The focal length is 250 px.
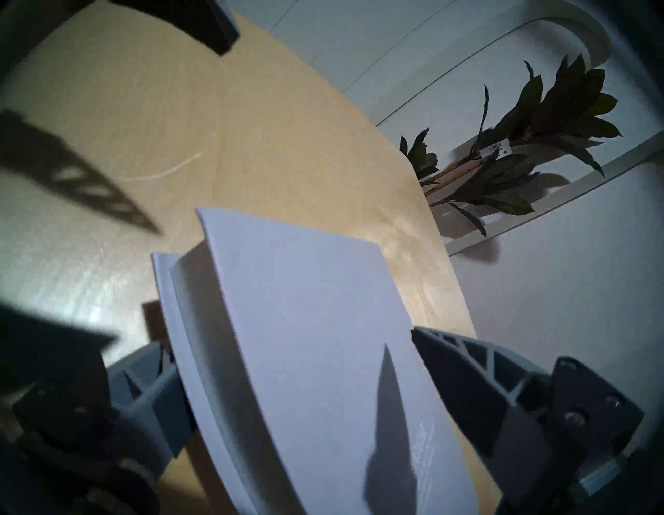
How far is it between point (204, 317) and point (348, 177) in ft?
0.850

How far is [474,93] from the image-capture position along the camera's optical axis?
59.30 inches

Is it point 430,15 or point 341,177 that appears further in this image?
point 430,15

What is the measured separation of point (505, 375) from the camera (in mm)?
67

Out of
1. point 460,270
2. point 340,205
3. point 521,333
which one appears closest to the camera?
point 340,205

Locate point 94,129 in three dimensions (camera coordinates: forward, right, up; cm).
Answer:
(10.5, -12.2, 6.6)

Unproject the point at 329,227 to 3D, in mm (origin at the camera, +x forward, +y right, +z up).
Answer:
(222, 1, 26)

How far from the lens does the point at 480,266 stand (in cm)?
131.3

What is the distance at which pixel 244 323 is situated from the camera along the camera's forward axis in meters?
0.069

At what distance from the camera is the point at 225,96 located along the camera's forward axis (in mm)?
194

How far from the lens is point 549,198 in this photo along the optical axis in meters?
1.004

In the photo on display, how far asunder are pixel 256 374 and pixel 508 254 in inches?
59.03

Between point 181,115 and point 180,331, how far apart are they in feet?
0.495

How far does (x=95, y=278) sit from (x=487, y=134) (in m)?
1.400

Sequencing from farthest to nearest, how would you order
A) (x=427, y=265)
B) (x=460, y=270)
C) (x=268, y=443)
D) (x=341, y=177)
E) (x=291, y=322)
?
(x=460, y=270), (x=427, y=265), (x=341, y=177), (x=291, y=322), (x=268, y=443)

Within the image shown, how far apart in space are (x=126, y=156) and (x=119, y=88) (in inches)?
2.21

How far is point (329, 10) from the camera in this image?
161.0 cm

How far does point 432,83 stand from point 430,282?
2.075 m

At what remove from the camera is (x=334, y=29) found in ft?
5.721

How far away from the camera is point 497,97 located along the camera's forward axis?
4.545ft

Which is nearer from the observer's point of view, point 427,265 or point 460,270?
point 427,265

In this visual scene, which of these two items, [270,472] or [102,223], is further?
[102,223]

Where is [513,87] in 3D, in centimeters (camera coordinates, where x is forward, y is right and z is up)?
(132.1, 116.2, 107.0)
